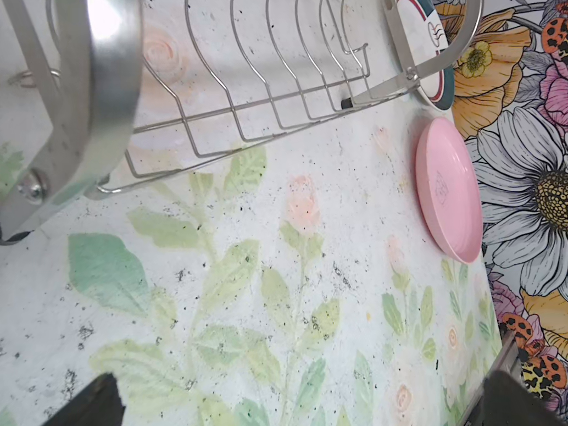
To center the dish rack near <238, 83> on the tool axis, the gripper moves 5.2 centimetres to the left and 2.6 centimetres up.
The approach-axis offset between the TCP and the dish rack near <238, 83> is 22.5 centimetres.
